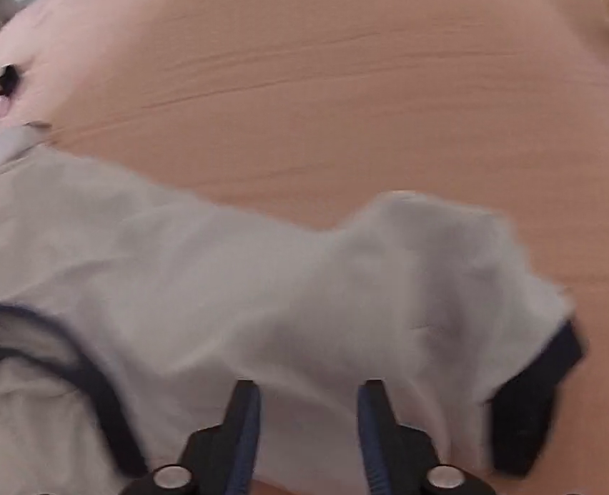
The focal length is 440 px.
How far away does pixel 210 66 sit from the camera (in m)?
0.380

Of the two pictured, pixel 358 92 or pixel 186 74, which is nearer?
pixel 358 92

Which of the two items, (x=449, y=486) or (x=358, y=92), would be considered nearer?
(x=449, y=486)

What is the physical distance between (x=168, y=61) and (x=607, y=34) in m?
0.419

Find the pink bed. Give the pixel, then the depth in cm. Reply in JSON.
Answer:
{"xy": [384, 82], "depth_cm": 29.3}

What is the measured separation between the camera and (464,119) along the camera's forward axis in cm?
25.3

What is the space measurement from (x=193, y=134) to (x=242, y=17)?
19.8cm

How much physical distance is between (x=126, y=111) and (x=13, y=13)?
2510 mm

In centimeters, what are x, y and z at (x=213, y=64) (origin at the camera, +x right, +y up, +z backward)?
(-8.5, 17.2, -38.1)

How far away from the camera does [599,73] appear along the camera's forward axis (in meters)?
0.249

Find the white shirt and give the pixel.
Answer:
(206,297)

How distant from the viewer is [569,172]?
210mm

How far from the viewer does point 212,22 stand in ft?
1.464

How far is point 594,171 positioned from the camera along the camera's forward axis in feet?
0.674

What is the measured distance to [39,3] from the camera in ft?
3.347

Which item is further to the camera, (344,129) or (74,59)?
(74,59)

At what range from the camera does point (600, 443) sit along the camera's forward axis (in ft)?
0.441

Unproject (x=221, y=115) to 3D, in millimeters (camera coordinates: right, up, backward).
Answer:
(-63, 101, -323)

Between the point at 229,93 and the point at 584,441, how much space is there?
1.092 feet
